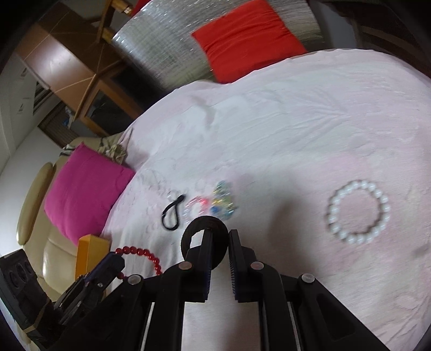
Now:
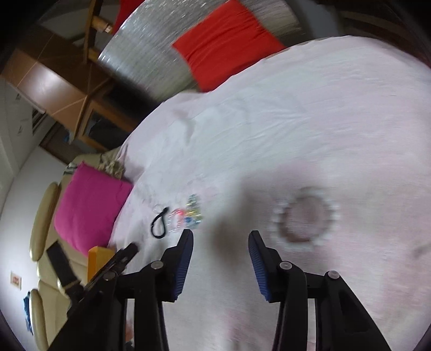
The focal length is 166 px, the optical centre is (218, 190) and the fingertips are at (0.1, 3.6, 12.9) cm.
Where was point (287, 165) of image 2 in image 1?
[336, 156]
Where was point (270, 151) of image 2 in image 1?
[316, 142]
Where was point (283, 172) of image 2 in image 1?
[332, 163]
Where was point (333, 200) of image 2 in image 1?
[384, 194]
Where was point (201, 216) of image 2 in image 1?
[235, 206]
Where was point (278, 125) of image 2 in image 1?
[319, 118]
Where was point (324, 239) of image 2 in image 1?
[378, 231]
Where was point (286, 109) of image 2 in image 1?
[325, 106]
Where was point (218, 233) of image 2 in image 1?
[259, 225]
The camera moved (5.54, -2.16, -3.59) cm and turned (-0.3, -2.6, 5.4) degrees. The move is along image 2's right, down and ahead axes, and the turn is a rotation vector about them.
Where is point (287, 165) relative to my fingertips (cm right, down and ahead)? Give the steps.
In image 1: (336, 156)
Lens distortion: too large to triangulate
Depth ≈ 17.8 cm
Right of the camera ≈ 7.9 cm
Down from the camera ≈ -2.9 cm
From the fingertips = (right, down, depth) - fingertips = (7.9, -2.9, 17.8) - (0.1, 3.6, 12.9) = (7.8, -6.5, 4.9) cm
If I closed now, would that point be between the fingertips? no
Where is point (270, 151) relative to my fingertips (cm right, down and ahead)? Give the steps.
In image 1: (316, 142)
Lens distortion: too large to triangulate
Depth ≈ 20.3 cm
Right of the camera ≈ 6.8 cm
Down from the camera ≈ -5.1 cm
From the fingertips = (right, down, depth) - fingertips = (6.8, -5.1, 20.3) - (0.1, 3.6, 12.9) = (6.7, -8.7, 7.4) cm
If I closed now, would that point be between the fingertips? no
